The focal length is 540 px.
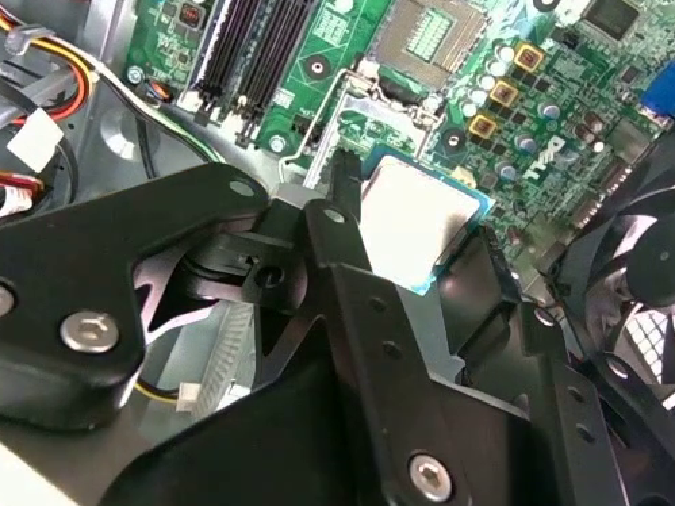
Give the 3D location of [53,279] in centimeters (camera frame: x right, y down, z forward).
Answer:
(-3.7, 0.3, 7.1)

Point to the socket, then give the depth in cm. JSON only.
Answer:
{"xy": [430, 23], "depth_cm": 23.5}

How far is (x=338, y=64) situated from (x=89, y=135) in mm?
138

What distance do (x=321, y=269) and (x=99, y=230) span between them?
36 mm

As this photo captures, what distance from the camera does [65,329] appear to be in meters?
0.065

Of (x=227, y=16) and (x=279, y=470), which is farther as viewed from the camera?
(x=227, y=16)

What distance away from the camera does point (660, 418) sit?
0.336 feet

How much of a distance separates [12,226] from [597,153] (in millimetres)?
263

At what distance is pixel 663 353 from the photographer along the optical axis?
0.575 feet

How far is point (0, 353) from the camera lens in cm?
6.0

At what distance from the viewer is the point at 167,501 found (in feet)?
0.181

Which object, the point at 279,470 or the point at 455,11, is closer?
the point at 279,470

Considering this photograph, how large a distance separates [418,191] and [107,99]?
199 millimetres

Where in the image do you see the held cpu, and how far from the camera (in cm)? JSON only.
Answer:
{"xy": [414, 215], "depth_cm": 14.8}

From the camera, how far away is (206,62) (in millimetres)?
233

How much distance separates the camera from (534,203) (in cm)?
28.3

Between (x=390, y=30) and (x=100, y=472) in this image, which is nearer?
(x=100, y=472)

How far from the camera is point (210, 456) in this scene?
0.201ft

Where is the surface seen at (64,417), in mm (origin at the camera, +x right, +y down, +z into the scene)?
(-32, 19, 64)
